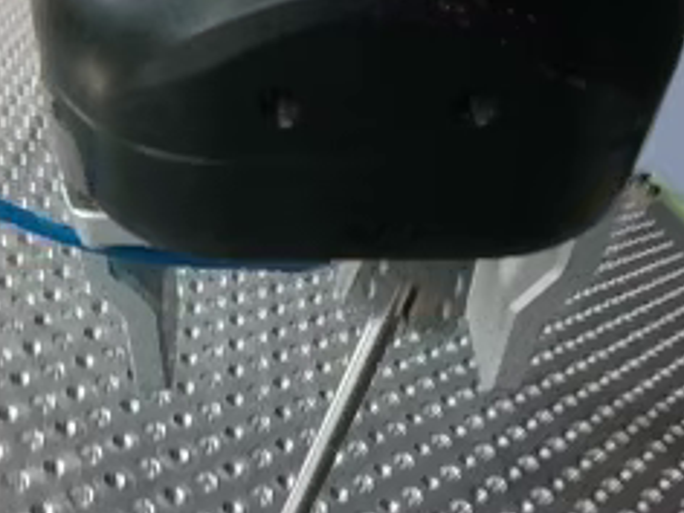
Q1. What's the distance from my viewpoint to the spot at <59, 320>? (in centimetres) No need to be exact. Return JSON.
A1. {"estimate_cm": 34}

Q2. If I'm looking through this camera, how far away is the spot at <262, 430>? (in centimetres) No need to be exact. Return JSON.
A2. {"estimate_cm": 34}

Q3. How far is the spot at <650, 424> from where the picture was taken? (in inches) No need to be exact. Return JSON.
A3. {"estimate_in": 18}

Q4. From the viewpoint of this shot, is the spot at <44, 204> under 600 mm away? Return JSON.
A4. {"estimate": true}

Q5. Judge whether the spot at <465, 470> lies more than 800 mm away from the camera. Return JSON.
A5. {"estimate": false}

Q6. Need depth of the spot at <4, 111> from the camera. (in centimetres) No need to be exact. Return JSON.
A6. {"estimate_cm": 50}

